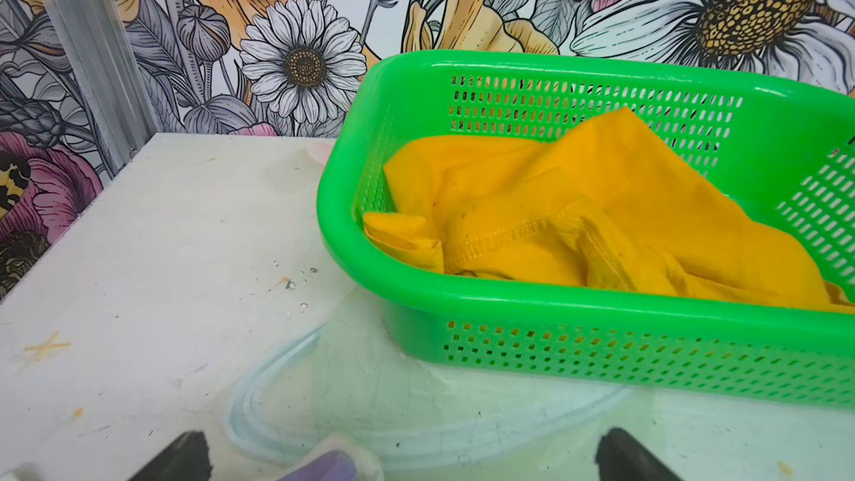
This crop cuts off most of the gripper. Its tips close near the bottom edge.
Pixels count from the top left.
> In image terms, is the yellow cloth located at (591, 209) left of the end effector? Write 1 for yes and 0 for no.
0
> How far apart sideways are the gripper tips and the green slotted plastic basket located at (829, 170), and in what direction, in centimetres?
Right 32.8 cm
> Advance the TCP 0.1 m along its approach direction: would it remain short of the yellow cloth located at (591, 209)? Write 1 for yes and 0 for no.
1
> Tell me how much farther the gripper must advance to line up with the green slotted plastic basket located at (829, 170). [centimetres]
22.6 cm
